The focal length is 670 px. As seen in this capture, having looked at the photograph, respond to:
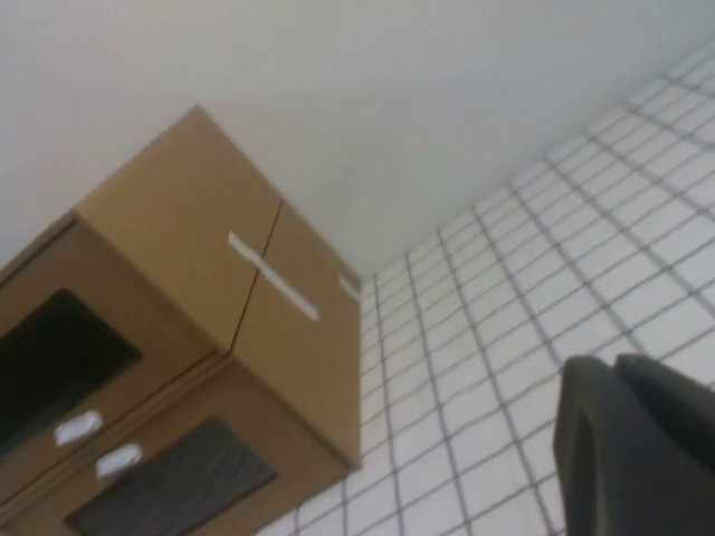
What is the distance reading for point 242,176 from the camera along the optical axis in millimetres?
708

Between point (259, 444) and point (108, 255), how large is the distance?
179 mm

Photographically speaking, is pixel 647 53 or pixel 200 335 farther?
pixel 647 53

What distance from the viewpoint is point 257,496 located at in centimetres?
53.0

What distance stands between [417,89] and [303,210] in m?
0.184

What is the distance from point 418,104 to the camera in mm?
719

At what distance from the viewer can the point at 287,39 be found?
68.2cm

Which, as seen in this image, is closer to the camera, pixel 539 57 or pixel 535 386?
pixel 535 386

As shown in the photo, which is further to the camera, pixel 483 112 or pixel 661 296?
pixel 483 112

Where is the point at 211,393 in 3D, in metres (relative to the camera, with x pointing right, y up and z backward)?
(-0.097, -0.084, -0.480)

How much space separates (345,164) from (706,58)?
371 mm

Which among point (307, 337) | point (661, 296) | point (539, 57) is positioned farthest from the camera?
point (539, 57)

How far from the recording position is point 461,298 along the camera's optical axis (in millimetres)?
614

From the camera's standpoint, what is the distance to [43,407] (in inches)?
19.70

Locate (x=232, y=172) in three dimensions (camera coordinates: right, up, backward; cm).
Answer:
(-11.8, 10.6, -69.2)

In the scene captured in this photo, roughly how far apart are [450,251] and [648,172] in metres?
0.209

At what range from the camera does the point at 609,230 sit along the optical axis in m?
0.539

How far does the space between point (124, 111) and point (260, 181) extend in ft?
0.514

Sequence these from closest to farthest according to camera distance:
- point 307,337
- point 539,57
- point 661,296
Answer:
point 661,296 → point 307,337 → point 539,57

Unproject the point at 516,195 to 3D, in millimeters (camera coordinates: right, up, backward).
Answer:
(176, 83, -707)

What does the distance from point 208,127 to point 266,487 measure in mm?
373

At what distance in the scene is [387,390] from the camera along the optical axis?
579 millimetres

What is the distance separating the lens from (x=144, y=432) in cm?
50.3
